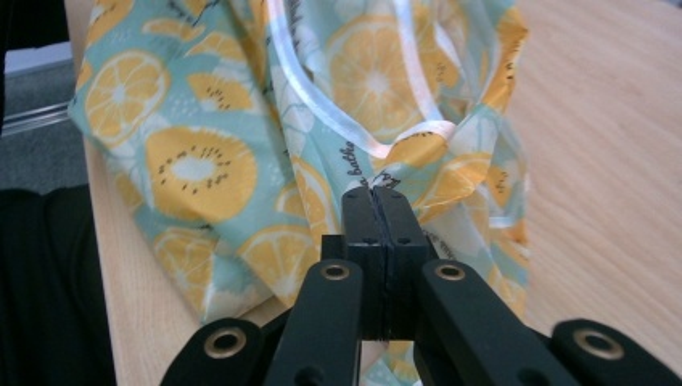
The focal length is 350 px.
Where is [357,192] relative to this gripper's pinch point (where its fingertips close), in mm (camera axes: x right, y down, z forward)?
(-3, -7, 0)

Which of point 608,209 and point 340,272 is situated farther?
point 608,209

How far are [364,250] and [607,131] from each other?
275mm

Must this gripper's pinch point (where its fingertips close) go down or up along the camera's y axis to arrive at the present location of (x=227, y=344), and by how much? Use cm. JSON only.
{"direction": "down", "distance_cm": 1.9}

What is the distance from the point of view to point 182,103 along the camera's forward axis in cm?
17.0

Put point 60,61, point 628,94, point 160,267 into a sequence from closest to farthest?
point 160,267
point 628,94
point 60,61

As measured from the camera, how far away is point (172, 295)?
0.580 feet

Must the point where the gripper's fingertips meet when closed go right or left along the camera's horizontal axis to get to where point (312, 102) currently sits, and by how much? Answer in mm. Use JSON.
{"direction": "left", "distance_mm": 21}

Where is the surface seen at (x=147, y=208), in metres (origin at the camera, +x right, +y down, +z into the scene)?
(-0.093, 0.008, 0.168)

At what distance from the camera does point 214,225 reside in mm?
155

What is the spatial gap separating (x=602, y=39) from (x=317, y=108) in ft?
1.142

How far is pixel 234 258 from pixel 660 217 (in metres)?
0.254

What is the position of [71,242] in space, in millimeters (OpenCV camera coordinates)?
(-195, 36, 252)

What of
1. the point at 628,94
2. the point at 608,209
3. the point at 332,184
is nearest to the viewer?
the point at 332,184

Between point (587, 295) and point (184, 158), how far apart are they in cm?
21.6

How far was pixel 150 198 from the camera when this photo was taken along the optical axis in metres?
0.163

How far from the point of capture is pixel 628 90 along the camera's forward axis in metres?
0.294

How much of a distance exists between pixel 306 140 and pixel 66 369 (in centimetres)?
21.4

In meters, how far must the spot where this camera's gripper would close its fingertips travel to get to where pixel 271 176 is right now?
0.065

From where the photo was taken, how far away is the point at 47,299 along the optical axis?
23.1 cm

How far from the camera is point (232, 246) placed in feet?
0.506

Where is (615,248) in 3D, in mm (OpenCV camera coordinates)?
(159, 32, 201)

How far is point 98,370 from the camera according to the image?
22.0cm

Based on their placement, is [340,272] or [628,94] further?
[628,94]

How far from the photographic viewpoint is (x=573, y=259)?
0.642 ft

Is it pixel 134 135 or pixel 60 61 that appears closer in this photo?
pixel 134 135

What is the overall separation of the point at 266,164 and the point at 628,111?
0.293 meters
